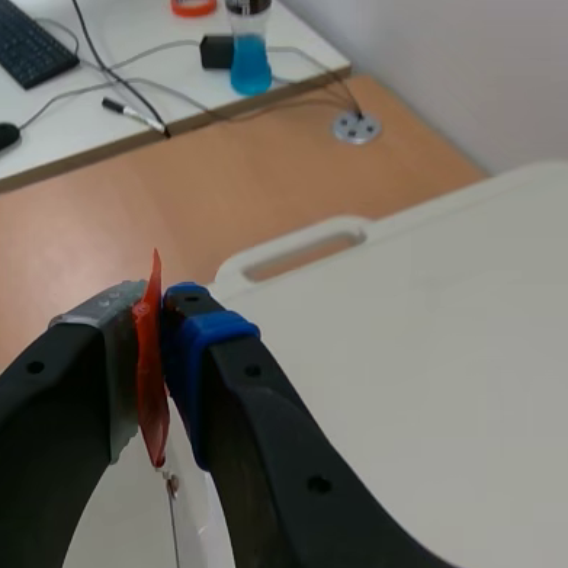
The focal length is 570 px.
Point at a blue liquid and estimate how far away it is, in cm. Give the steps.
Position in the image: (252, 74)
Opposite edges: (251, 35), (251, 95)
Size in pixels = 95 - 35 = 60 px
Real size: about 9.1 cm
Depth = focal length * real size / size in pixels = 570 * 9.1 / 60 = 86.5 cm
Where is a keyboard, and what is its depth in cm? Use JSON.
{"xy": [28, 53], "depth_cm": 104.3}
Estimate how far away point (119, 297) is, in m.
0.12
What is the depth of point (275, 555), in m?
0.06
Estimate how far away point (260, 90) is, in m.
0.94
